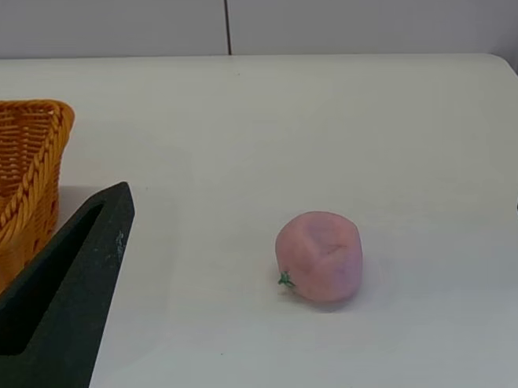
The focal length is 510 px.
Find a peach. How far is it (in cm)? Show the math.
Position in the image: (317, 247)
Endpoints: (318, 212), (318, 301)
Size in the image = 301 - 212 = 89 px
Real size ≈ 6.8 cm
Distance from the camera = focal length · real size / size in the image = 510 · 6.8 / 89 = 39.0 cm
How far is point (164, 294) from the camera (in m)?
0.405
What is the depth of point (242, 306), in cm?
39.5
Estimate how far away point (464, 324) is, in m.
0.374
